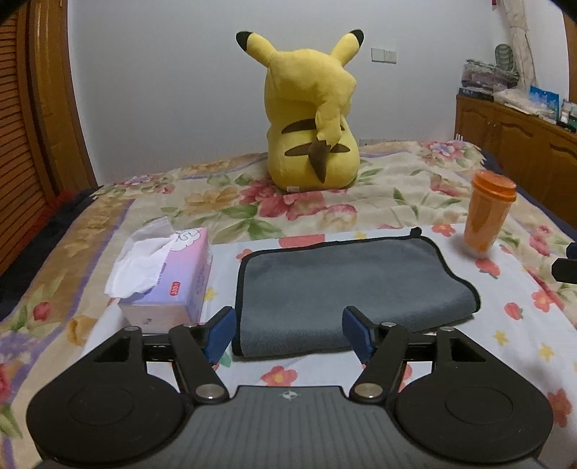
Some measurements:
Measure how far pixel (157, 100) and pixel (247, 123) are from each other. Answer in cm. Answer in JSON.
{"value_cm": 59.4}
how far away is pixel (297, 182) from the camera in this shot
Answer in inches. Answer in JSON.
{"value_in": 24.5}
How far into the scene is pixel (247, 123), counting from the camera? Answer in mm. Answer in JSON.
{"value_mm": 1470}
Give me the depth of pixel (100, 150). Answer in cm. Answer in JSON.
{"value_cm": 138.9}
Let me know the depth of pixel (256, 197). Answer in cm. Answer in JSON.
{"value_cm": 66.1}
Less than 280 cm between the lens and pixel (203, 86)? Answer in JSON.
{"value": true}
